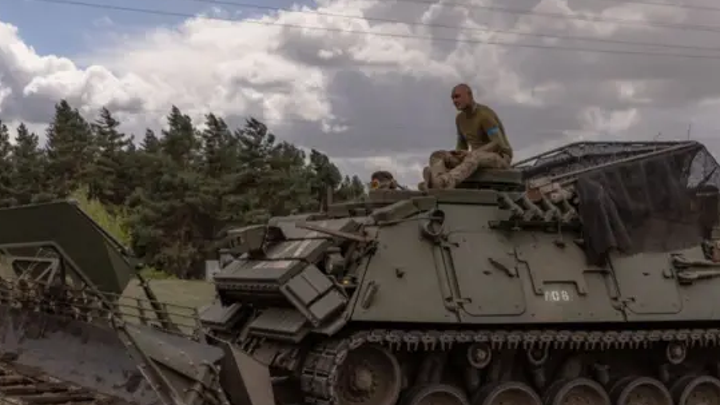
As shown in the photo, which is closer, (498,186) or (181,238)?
(498,186)

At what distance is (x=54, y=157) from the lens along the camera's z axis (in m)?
52.5

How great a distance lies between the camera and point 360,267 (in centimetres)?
1002

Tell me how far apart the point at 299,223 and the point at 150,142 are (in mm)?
43348

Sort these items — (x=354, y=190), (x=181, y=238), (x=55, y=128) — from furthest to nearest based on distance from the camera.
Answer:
(x=55, y=128), (x=181, y=238), (x=354, y=190)

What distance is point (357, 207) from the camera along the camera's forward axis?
445 inches

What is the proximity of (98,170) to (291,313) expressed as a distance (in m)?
41.4

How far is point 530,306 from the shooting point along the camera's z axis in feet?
34.3

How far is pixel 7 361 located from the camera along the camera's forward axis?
34.9 ft

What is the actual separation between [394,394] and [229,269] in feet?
9.07

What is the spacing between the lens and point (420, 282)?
10.1 meters

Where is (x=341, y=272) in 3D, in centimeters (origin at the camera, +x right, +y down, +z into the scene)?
(-18, 67, 1005)

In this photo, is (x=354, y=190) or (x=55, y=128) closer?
(x=354, y=190)

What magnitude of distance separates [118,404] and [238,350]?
1177 mm

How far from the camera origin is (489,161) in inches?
459

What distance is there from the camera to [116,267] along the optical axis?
9.99 meters

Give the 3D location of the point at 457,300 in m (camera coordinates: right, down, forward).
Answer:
(0.95, 0.95, 10.16)

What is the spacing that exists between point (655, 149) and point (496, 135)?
199cm

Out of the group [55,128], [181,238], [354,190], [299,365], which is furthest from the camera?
[55,128]

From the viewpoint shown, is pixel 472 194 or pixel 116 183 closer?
pixel 472 194

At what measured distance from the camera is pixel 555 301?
10616 mm

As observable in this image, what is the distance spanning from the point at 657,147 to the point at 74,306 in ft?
22.9

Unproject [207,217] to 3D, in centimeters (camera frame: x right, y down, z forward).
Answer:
(-645, 62, 4463)
